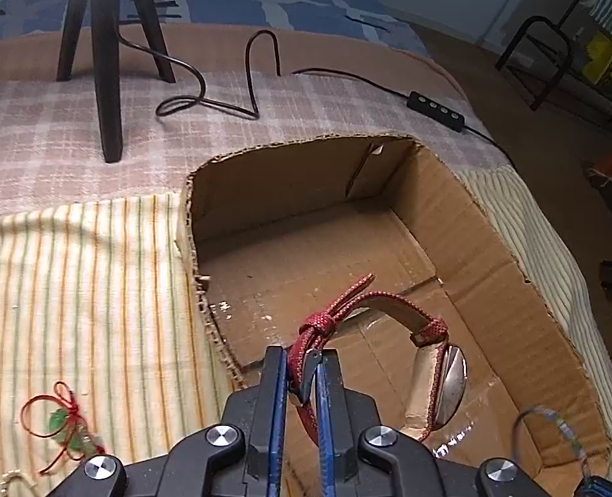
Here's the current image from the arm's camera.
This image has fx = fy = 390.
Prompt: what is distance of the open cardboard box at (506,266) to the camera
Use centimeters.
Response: It's 22 centimeters away.

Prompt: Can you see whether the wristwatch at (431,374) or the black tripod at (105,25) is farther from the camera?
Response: Probably the black tripod.

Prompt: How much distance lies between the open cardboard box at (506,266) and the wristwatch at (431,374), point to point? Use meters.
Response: My estimate is 0.13 meters.

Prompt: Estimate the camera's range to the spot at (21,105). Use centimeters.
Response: It's about 26 centimeters away.

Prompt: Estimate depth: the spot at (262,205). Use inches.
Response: Depth: 9 inches.

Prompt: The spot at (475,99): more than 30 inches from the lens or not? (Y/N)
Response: Y

